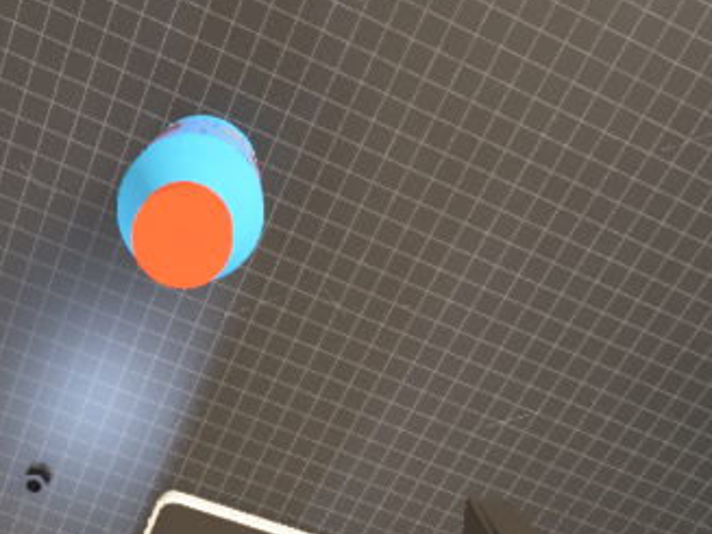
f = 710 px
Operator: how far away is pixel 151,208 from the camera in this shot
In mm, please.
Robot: The distance from the camera to pixel 151,208 is 200 mm.
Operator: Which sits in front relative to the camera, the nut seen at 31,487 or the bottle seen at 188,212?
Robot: Comparing the nut seen at 31,487 and the bottle seen at 188,212, the smaller distance from the camera belongs to the bottle.
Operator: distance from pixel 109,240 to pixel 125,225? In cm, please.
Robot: The segment joining pixel 109,240 and pixel 125,225 has a length of 9.7 cm.
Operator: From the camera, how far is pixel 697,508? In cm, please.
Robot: Pixel 697,508 sits 41.2 cm from the camera.
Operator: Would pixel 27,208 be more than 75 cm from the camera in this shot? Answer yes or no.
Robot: no
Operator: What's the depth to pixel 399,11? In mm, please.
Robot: The camera sees pixel 399,11 at a depth of 313 mm.
